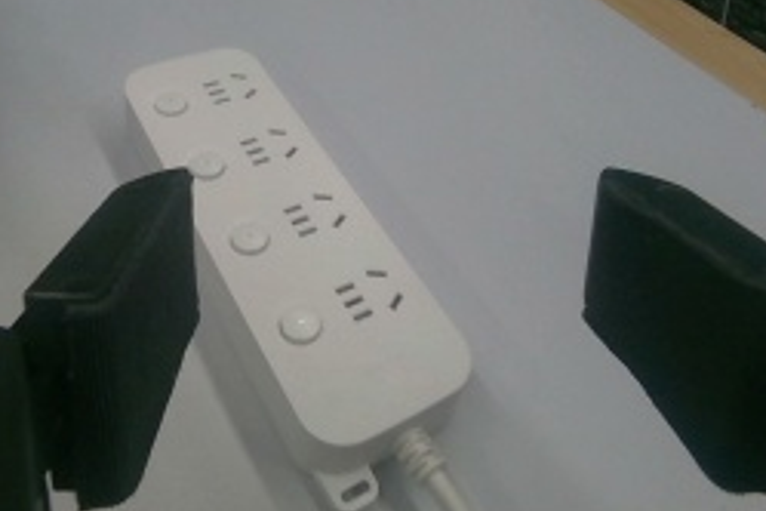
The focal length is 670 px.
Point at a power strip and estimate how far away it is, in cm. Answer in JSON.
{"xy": [346, 337], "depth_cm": 23.5}
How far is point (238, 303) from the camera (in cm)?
24.1
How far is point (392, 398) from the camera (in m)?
0.22
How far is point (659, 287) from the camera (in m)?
0.08
